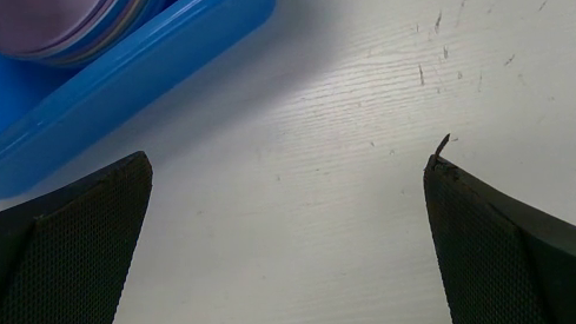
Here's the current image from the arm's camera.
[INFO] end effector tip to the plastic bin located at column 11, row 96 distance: 43.6 cm
